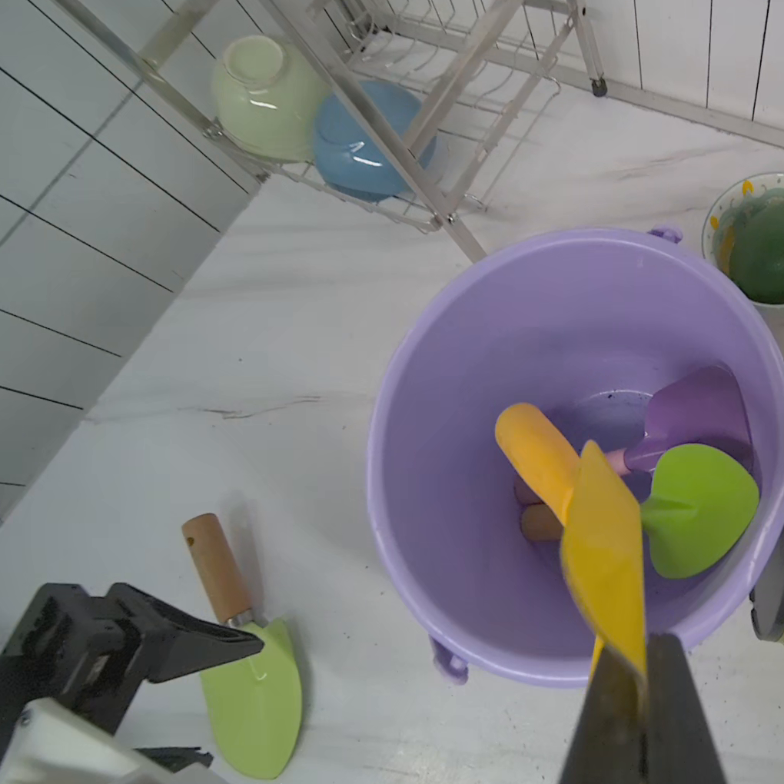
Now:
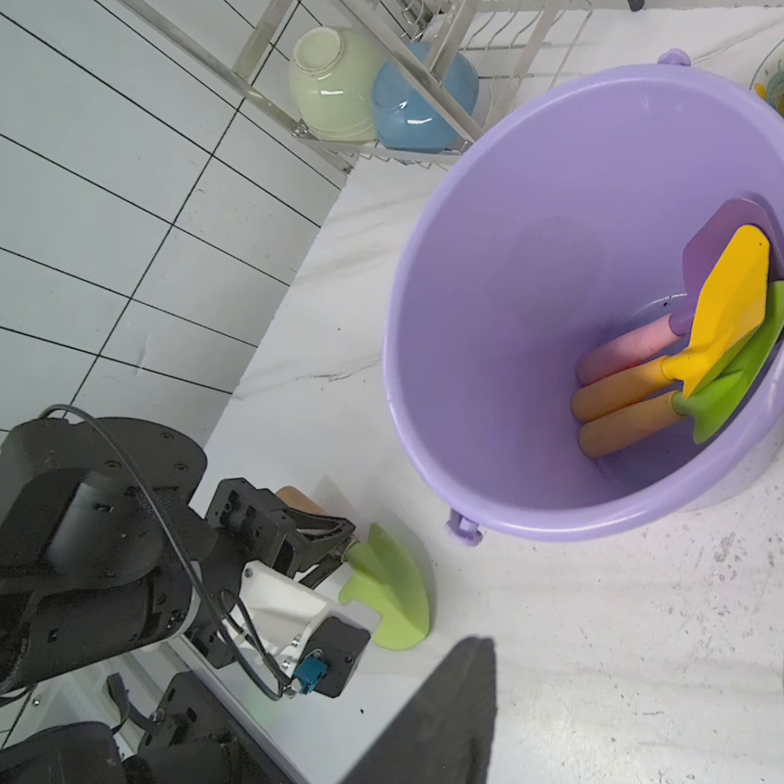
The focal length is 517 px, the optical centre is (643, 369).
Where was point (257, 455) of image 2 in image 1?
[119, 493]
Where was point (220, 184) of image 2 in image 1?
[98, 171]
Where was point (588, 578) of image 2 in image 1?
hidden
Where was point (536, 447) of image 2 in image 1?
[489, 544]
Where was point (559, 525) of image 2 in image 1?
[550, 668]
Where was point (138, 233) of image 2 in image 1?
out of view
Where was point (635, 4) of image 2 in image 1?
[598, 90]
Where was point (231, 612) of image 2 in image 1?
moved
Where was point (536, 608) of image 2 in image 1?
[458, 687]
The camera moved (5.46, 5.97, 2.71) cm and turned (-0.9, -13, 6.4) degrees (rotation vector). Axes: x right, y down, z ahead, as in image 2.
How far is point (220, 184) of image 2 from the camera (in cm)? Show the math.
In image 1: (98, 171)
Lens distortion: small, but non-square pixels can throw off triangulation
Depth ≈ 57.4 cm
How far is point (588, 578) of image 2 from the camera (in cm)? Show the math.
In image 1: hidden, so can't triangulate
Depth ≈ 36.4 cm
